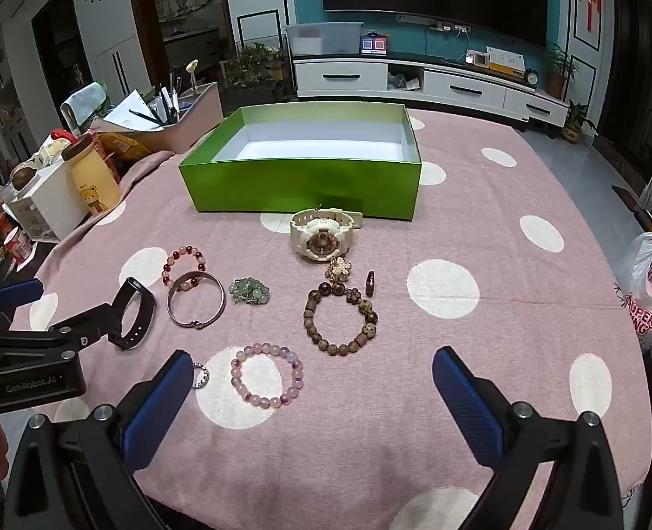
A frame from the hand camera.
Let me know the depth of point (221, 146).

38.6 centimeters.

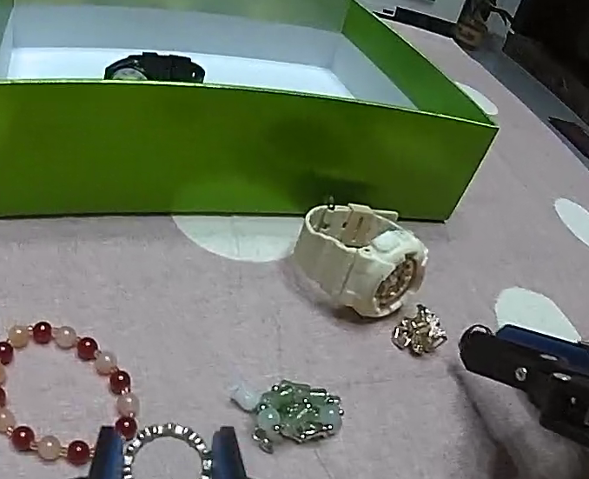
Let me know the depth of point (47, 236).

22.6 centimeters.

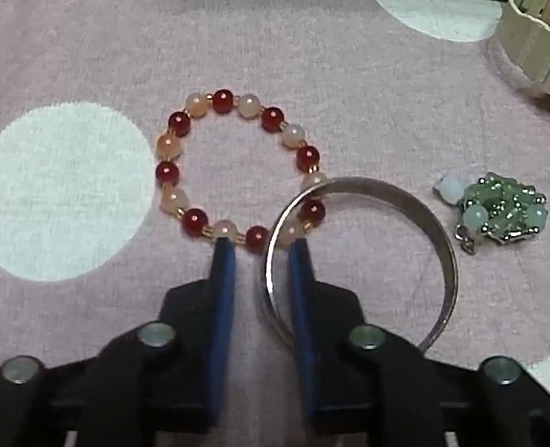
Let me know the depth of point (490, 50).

17.3 centimeters.

